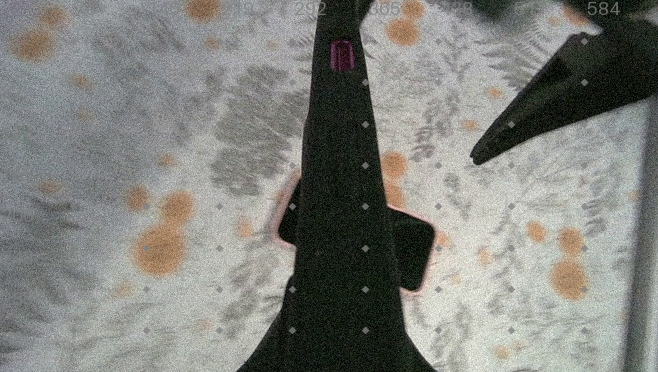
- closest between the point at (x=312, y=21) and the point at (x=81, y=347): The point at (x=81, y=347).
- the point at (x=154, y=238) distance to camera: 31.8 cm.
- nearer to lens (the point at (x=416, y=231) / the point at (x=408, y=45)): The point at (x=416, y=231).
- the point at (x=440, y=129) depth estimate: 38.5 cm.
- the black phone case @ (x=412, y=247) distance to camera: 33.1 cm.
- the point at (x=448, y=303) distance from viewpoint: 32.9 cm.
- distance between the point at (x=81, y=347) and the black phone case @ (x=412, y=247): 29.9 cm.
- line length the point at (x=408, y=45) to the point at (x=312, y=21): 11.9 cm.
